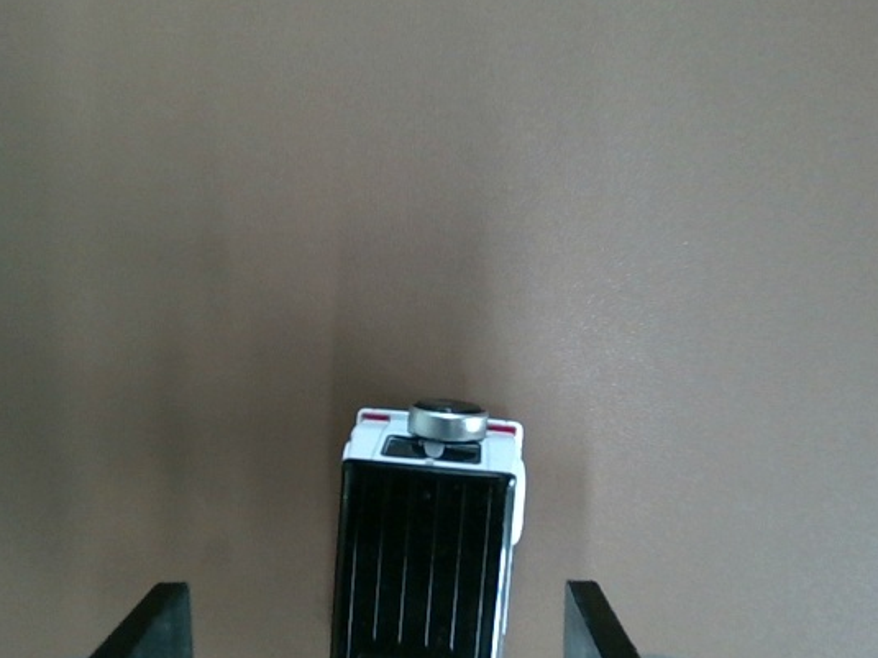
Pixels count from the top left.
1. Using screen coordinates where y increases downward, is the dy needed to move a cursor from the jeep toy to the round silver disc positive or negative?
negative
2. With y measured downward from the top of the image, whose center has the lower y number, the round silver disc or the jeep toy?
the round silver disc
